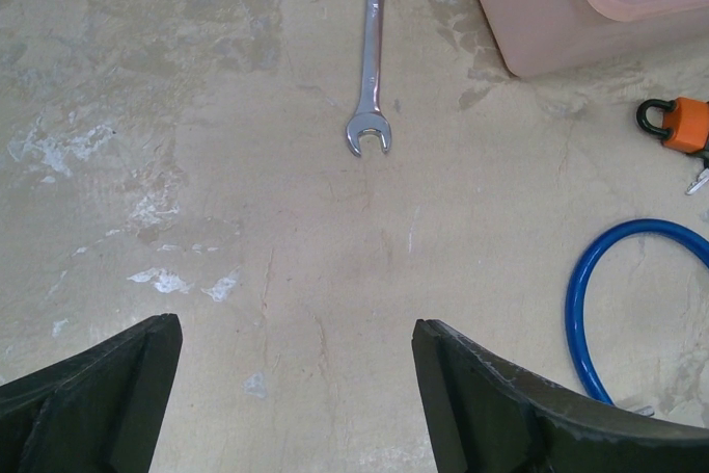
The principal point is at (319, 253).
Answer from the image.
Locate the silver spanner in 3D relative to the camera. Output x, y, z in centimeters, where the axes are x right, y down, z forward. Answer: (3.8, -9.8, 33.9)
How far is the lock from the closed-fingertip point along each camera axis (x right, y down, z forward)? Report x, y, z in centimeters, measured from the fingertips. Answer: (32.0, -12.7, 22.0)
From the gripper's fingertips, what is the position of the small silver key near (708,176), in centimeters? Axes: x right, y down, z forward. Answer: (35.0, -9.2, 23.9)
